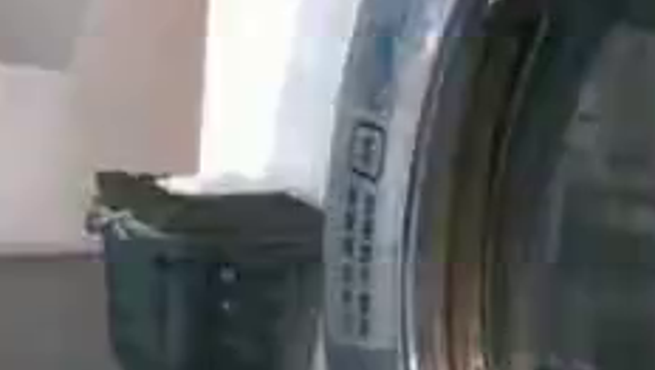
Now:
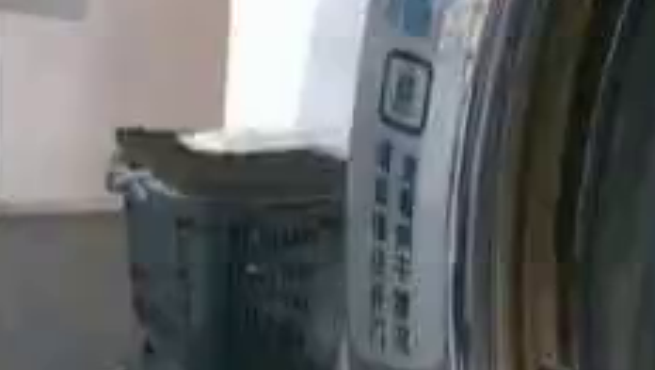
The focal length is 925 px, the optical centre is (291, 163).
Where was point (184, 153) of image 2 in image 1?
[163, 196]
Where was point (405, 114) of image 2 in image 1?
[366, 165]
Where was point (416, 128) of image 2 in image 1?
[373, 176]
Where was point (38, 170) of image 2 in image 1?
[14, 214]
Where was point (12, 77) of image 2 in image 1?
out of view
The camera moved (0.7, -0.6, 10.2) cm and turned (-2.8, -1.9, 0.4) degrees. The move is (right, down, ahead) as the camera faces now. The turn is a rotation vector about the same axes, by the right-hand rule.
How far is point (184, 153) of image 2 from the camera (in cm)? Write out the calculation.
Match in image 1: (163, 196)
Lens distortion: small
Without the rotation = (163, 196) rotated by (2.8, 1.9, -0.4) degrees = (194, 152)
Shift in x = 194 - 184 = 10 px
Pixels from centre = 194 - 291 = -97 px
Depth = (focal length · move right - pixels from centre · move ahead) / shift = (925 · 0.7 - (-97) · 10.2) / 10 = (647.5 - (-989.4)) / 10 = 1636.9 / 10 = 163.7 cm
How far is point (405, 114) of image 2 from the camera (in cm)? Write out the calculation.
Match in image 1: (366, 165)
Lens distortion: small
Without the rotation = (366, 165) rotated by (2.8, 1.9, -0.4) degrees = (397, 119)
Shift in x = 397 - 405 = -8 px, too small to triangulate
Estimated depth ≈ 25.0 cm
